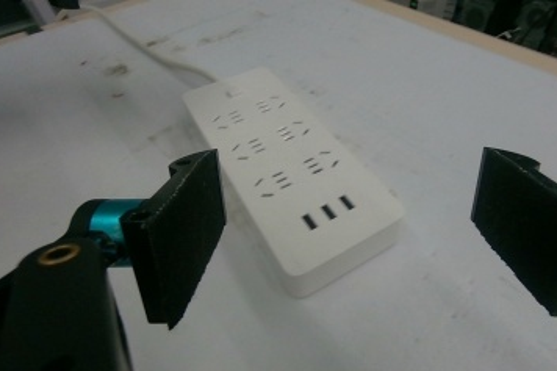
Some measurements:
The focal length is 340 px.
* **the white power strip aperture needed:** 8 cm
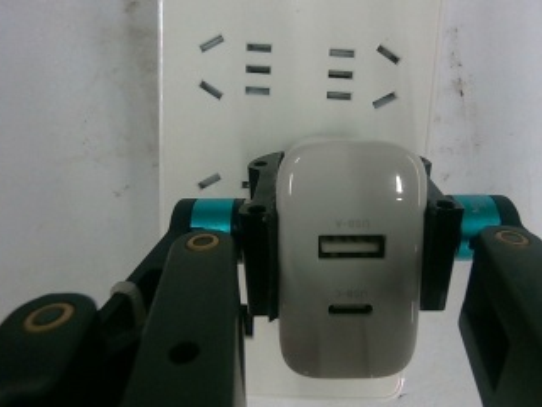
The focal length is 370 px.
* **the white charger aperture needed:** 3 cm
